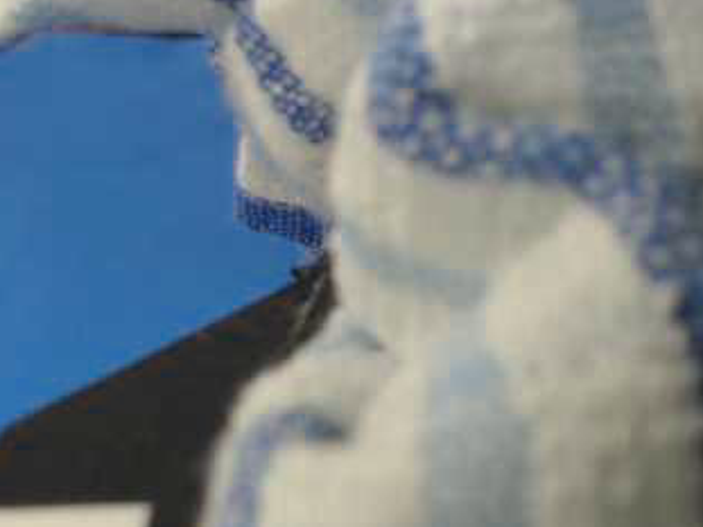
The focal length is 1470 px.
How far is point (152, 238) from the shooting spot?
1.809 ft

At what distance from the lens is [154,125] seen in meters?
0.60

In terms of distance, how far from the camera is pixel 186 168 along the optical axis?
579 mm

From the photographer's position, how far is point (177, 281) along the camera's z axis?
0.53 m

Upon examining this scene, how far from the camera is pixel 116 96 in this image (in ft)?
2.03

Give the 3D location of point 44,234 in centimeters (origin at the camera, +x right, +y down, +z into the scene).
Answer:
(-11.4, -1.1, 56.1)

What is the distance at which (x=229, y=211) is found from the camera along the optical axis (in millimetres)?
558

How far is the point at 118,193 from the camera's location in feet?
1.88

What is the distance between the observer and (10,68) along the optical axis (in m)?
0.64

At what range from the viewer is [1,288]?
542mm

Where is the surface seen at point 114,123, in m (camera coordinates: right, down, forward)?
(-0.096, -0.057, 0.606)
